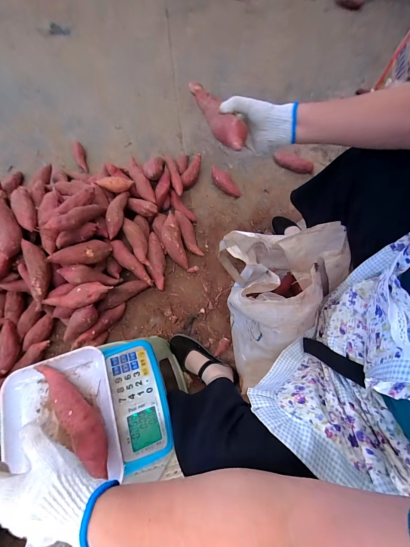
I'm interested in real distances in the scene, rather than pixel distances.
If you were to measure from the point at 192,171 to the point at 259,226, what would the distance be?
37.5 cm

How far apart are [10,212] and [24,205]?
0.138 ft

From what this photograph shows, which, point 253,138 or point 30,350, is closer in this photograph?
point 253,138

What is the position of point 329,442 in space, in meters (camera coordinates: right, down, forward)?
(0.167, 0.228, 0.326)

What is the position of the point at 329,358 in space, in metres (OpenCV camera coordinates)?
(0.227, 0.155, 0.439)

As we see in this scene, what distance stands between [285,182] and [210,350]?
2.814 ft

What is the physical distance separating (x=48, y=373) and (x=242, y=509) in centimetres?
38.8

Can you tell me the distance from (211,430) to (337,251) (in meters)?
0.439

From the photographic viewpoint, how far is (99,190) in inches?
35.15

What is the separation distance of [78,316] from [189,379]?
396 mm

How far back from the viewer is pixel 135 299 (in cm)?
87.6

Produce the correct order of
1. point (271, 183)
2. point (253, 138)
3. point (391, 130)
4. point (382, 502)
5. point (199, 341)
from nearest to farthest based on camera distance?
point (382, 502) → point (391, 130) → point (253, 138) → point (199, 341) → point (271, 183)

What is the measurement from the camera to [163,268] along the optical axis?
2.874 feet

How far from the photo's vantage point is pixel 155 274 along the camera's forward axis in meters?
0.843

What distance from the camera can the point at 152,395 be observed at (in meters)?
0.481

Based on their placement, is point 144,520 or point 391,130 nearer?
point 144,520

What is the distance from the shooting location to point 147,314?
867 millimetres

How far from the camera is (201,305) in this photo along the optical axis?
0.858 m

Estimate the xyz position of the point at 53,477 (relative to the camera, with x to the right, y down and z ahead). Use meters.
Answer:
(-0.156, 0.210, 0.248)

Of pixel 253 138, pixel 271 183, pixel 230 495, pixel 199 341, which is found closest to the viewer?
pixel 230 495

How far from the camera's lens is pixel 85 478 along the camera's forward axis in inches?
9.95

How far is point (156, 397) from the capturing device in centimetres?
48.1
